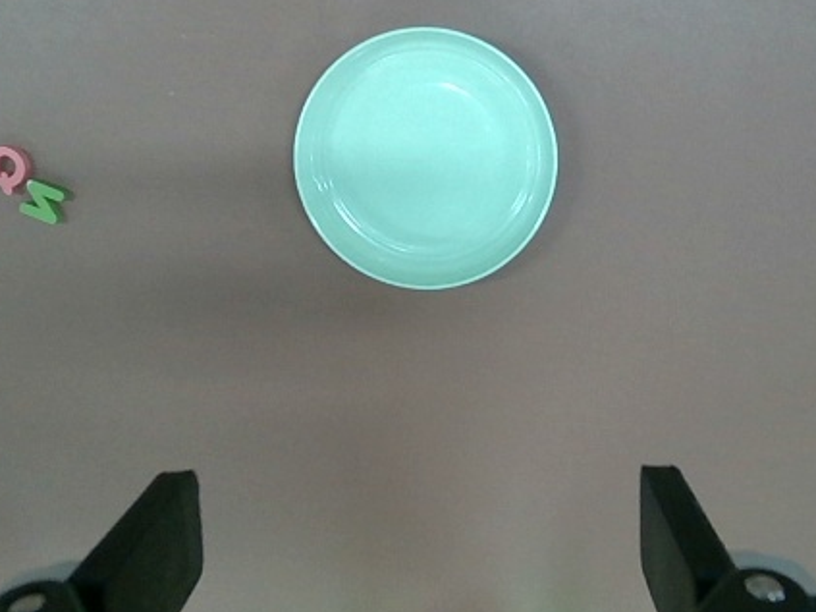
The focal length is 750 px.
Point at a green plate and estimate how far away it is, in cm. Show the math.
Position in the image: (423, 157)
Edge pixels: (294, 158), (558, 158)
Span in the image = 558 − 294 = 264 px
Actual span ≈ 19.8 cm
Distance = focal length × actual span ÷ span in the image = 750 × 19.8 ÷ 264 = 56.2 cm
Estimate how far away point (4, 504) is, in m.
0.659
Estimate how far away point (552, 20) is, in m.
0.560
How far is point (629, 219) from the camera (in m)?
0.588
